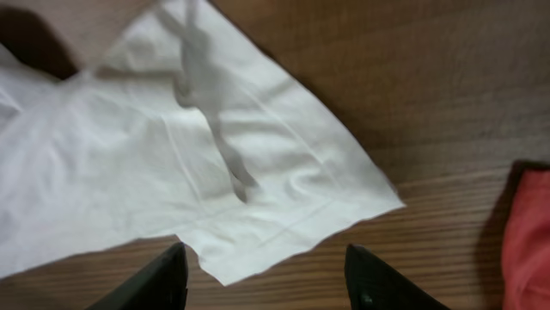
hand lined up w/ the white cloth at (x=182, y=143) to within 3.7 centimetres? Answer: Nope
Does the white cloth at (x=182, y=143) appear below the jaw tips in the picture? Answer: Nope
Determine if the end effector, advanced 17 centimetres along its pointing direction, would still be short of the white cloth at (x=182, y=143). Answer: Nope
